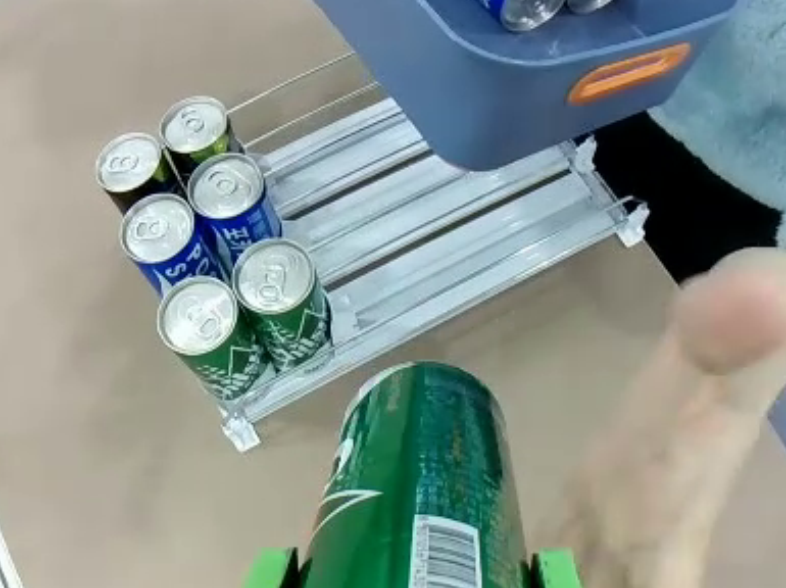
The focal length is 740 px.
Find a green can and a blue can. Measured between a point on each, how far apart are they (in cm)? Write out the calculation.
Green can: at (203, 325), depth ~ 43.8 cm
Blue can: at (162, 239), depth ~ 45.6 cm
Gap in the image plane ~ 6.7 cm
Depth gap = 45.6 - 43.8 = 1.8 cm
Distance = sqrt(gap in the image plane**2 + depth gap**2) = sqrt(6.7**2 + 1.8**2) = 6.9 cm
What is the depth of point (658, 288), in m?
0.58
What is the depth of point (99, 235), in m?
0.62
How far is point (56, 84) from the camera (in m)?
0.68
